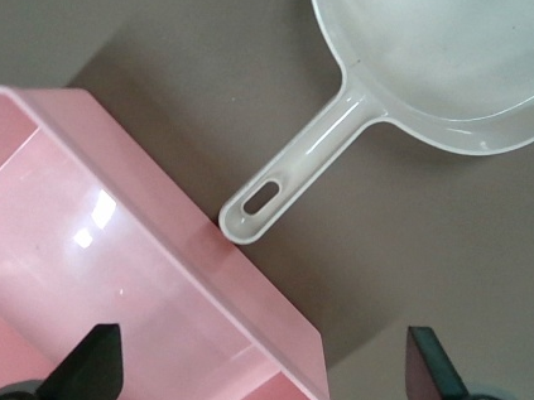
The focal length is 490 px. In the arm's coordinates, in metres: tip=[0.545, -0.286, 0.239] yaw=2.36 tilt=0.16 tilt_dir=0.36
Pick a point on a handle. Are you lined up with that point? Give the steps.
Handle: pixel (272, 191)
Spot straight below the gripper: (300, 179)
Error right in the picture ≈ -0.016 m
Error up in the picture ≈ 0.008 m, ignoring height (the point only appears below the landing spot because of the viewpoint)
Picture right, in the arm's axes = (cos(yaw), sin(yaw)) = (cos(2.36), sin(2.36)) = (-0.710, 0.704)
Picture up, in the arm's axes = (-sin(yaw), cos(yaw)) = (-0.704, -0.710)
Move = error right * picture right + error up * picture up = -0.016 * (-0.710, 0.704) + 0.008 * (-0.704, -0.710) = (0.006, -0.017) m
New position = tip + move = (0.545, -0.286) + (0.006, -0.017) = (0.551, -0.303) m
Distance to move = sqrt(0.006^2 + (-0.017)^2) = 0.018 m
Lined up (within 0.02 m)? 0.018 < 0.02, so yes
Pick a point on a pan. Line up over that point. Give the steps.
Pan: pixel (465, 38)
Spot straight below the gripper: (300, 179)
Error right in the picture ≈ 0.124 m
Error up in the picture ≈ 0.109 m
Picture right, in the arm's axes = (cos(yaw), sin(yaw)) = (cos(2.36), sin(2.36)) = (-0.710, 0.704)
Picture up, in the arm's axes = (-sin(yaw), cos(yaw)) = (-0.704, -0.710)
Move = error right * picture right + error up * picture up = 0.124 * (-0.710, 0.704) + 0.109 * (-0.704, -0.710) = (-0.165, 0.010) m
New position = tip + move = (0.545, -0.286) + (-0.165, 0.010) = (0.380, -0.276) m
Distance to move = sqrt((-0.165)^2 + 0.010^2) = 0.165 m
Lined up before the move (within 0.02 m)? 0.165 >= 0.02, so no
